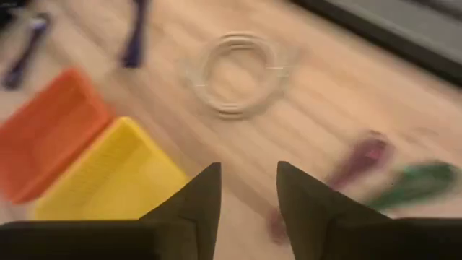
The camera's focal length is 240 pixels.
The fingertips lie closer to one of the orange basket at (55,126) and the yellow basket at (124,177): the yellow basket.
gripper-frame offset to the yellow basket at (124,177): 150 mm to the left / 110 mm down / 173 mm forward.
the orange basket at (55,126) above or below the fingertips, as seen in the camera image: Above.
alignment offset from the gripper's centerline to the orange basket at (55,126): 276 mm to the left / 61 mm down.
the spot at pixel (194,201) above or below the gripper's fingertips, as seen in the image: Below.
